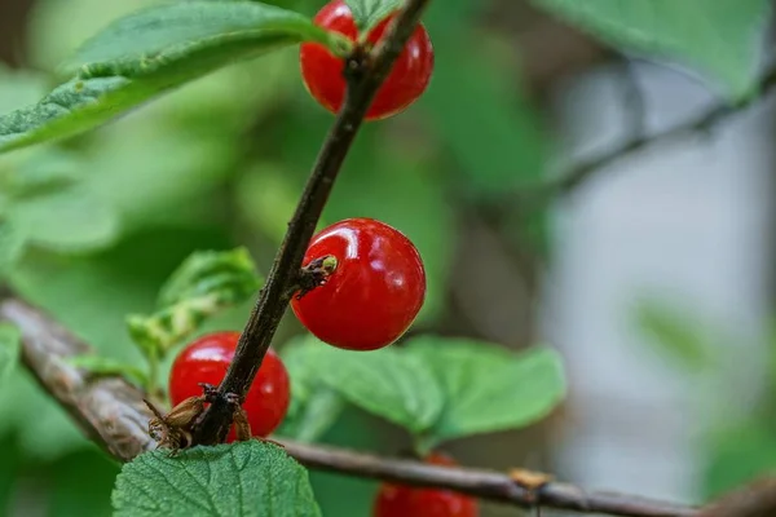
Determine the physical width of the red cherry at (364, 286). Give it in cm. Just the number.
=> 1.1
distance from camera to the broad green leaf at (488, 385)? Give it in cm. Just the number.
=> 18.3
Estimate the real-world distance between the broad green leaf at (488, 385) and the red cherry at (364, 286). Give it in cm. Just the number.
=> 5.7
